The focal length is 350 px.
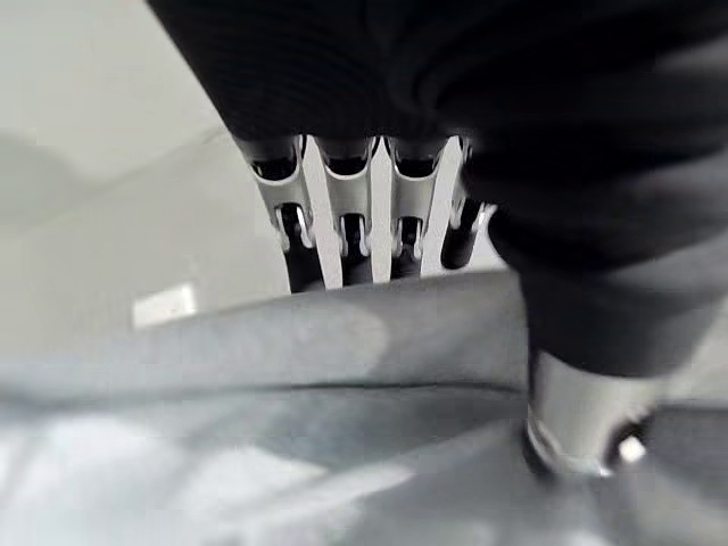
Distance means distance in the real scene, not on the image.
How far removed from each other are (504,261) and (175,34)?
7.4 cm

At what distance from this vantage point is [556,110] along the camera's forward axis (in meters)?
0.049

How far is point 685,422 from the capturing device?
11.0 centimetres

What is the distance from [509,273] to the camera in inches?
4.94

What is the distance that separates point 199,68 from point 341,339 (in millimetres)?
103

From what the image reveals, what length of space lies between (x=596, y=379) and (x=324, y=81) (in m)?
0.079

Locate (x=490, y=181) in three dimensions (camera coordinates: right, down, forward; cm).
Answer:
(2.1, -2.0, 6.4)

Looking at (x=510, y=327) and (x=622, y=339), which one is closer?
(x=622, y=339)

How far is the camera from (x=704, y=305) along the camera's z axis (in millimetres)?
56

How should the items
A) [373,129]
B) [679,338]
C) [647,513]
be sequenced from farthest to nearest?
[647,513] → [373,129] → [679,338]

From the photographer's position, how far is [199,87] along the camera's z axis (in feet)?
1.295

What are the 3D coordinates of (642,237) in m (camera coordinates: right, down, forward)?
(0.040, -0.008, 0.052)

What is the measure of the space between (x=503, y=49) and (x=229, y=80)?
0.054 m

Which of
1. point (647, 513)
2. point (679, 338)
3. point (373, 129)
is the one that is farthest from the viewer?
point (647, 513)

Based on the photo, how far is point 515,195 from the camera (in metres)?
0.061

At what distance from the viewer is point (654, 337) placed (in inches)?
2.41

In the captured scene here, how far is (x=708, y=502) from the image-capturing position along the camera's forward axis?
0.359 ft

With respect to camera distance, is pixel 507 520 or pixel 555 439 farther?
pixel 507 520

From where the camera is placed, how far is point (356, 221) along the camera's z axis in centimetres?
17.7

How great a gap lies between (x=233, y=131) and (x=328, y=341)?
0.086 m

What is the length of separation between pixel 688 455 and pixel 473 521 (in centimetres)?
8.0

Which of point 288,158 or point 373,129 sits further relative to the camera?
point 288,158

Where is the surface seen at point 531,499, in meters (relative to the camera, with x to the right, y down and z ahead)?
(0.062, 0.080, 0.139)
